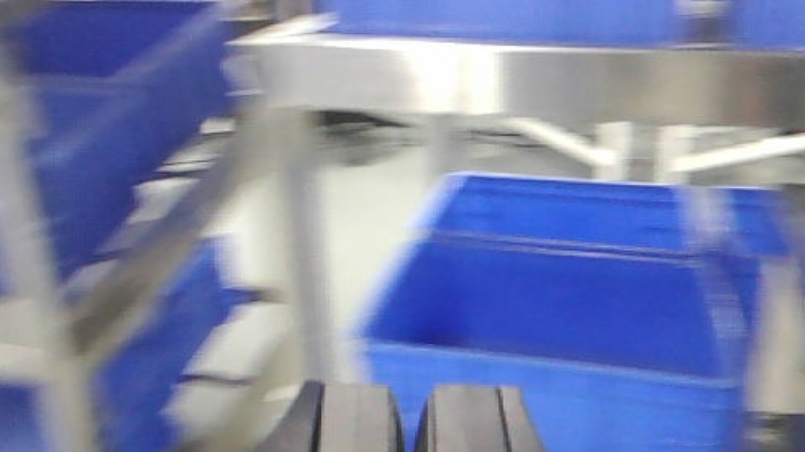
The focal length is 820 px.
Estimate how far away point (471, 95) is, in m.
0.729
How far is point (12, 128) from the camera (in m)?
0.907
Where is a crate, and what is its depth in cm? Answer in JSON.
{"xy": [618, 348], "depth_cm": 104.2}
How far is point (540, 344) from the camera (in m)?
1.085
